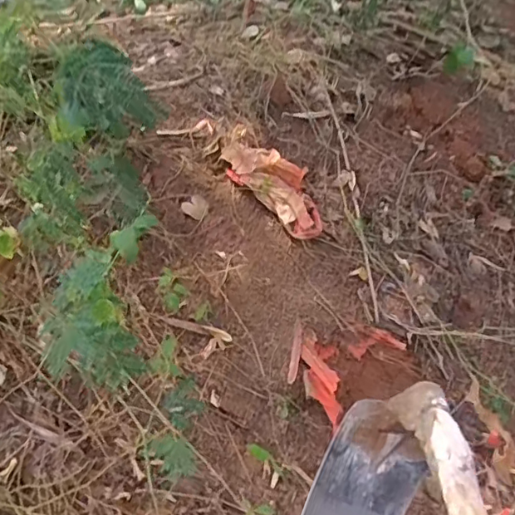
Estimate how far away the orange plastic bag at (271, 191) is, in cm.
149.7
